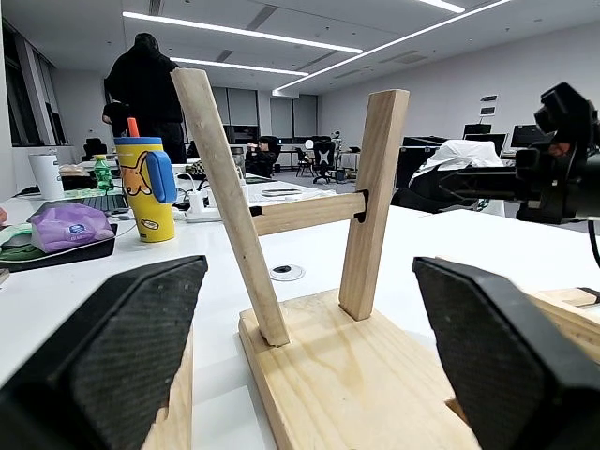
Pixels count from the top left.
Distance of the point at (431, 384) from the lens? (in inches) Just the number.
7.9
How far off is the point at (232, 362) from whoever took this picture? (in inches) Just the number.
10.3
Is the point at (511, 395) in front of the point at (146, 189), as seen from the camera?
Yes
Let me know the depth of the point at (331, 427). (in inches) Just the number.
6.8
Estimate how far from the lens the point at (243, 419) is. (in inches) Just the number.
8.1
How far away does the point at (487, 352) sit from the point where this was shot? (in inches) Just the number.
2.4
